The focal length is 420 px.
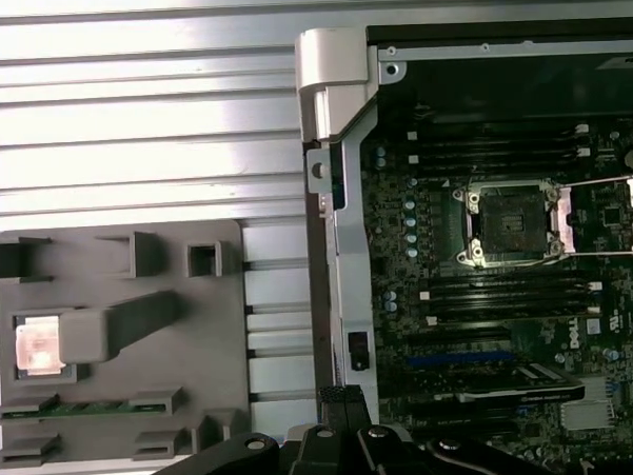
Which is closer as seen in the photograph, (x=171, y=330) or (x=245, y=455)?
(x=245, y=455)

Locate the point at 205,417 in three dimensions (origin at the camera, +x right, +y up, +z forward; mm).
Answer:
(-94, -154, 354)

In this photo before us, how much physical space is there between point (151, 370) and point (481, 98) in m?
0.353

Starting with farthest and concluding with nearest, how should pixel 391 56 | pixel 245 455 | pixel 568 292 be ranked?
pixel 568 292 > pixel 391 56 > pixel 245 455

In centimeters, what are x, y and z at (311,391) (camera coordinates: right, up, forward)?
(-0.5, -13.9, 37.8)

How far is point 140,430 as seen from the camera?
0.368 m

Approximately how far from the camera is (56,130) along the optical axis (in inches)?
15.09

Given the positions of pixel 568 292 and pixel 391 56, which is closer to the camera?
pixel 391 56

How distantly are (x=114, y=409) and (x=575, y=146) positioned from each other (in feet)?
1.492

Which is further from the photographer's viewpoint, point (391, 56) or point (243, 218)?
point (243, 218)

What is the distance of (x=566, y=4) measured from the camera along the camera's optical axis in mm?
397

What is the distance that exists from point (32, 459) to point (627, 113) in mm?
590

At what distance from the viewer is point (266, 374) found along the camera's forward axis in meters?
0.378

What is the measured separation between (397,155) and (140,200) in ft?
0.772

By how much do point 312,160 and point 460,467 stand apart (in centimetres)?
16.7

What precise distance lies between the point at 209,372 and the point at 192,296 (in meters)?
0.069

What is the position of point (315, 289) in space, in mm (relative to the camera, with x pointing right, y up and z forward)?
(-1, -45, 365)

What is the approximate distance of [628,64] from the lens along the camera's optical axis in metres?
0.255

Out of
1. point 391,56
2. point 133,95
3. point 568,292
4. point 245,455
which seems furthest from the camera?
point 133,95

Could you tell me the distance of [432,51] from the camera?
217 millimetres

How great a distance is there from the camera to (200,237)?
376 mm

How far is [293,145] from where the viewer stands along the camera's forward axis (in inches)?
15.21

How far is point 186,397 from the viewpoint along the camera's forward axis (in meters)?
0.371
